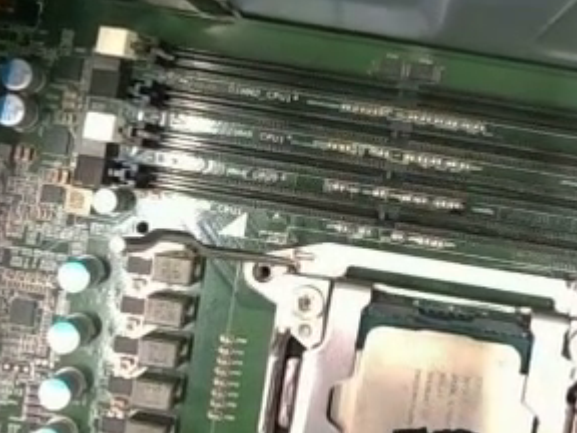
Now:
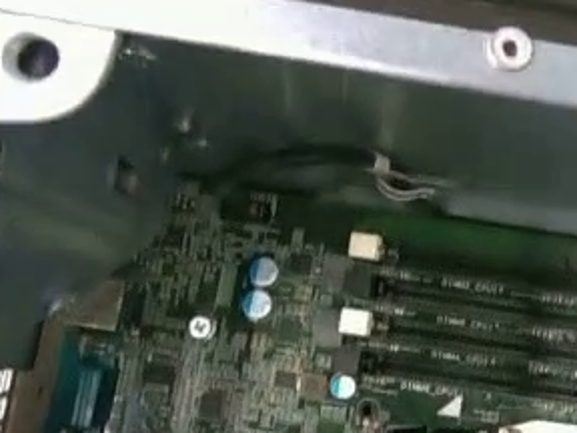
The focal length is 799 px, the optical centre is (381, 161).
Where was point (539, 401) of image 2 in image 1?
[333, 222]
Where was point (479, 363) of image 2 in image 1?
[267, 180]
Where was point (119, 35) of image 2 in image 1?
out of view
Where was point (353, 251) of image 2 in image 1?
[102, 48]
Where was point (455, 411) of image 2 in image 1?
[239, 231]
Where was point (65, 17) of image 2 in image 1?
out of view
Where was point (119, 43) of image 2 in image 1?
out of view
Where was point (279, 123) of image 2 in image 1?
out of view
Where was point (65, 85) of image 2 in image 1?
out of view
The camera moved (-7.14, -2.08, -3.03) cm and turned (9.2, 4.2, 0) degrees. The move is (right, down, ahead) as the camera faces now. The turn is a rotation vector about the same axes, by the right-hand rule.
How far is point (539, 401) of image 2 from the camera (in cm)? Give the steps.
In image 1: (333, 222)
Lens distortion: small
Without the rotation = (333, 222) rotated by (-9.2, -4.2, 0) degrees = (272, 355)
Shift in x = 272 - 539 = -267 px
Pixels from centre = 272 - 381 = -109 px
Depth = (focal length · move right - pixels from centre · move ahead) / shift = (799 · (-7.14) - (-109) · (-3.03)) / (-267) = (-5704.86 - 330.27) / (-267) = -6035.13 / (-267) = 22.6 cm
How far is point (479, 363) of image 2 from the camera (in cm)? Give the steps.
In image 1: (267, 180)
Lens distortion: small
Without the rotation = (267, 180) rotated by (-9.2, -4.2, 0) degrees = (204, 311)
Shift in x = 204 - 479 = -275 px
Pixels from centre = 204 - 381 = -177 px
Depth = (focal length · move right - pixels from centre · move ahead) / shift = (799 · (-7.14) - (-177) · (-3.03)) / (-275) = (-5704.86 - 536.31) / (-275) = -6241.17 / (-275) = 22.7 cm
